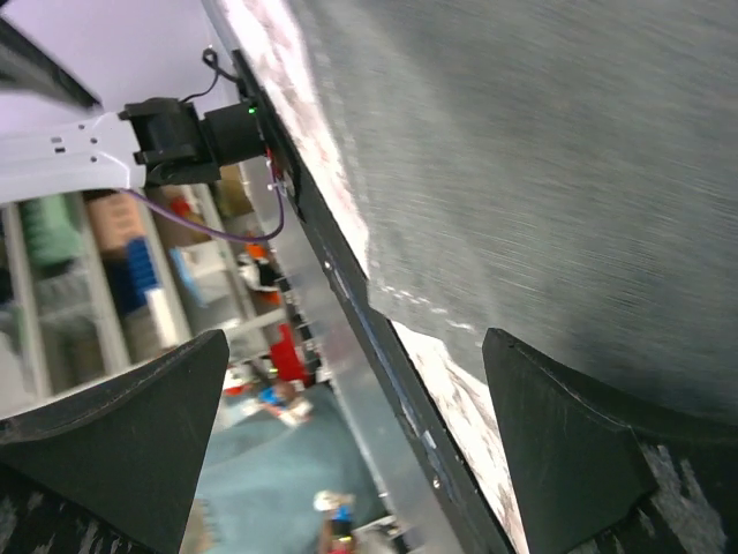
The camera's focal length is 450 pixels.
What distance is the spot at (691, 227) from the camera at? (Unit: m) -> 0.102 meters
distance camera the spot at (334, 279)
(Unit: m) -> 0.481 meters
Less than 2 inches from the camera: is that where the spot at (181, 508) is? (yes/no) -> no
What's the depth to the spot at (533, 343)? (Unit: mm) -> 179 millimeters
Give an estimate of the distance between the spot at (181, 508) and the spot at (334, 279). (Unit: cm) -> 37.3 centimeters
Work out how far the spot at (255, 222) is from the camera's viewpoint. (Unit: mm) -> 2592 millimeters
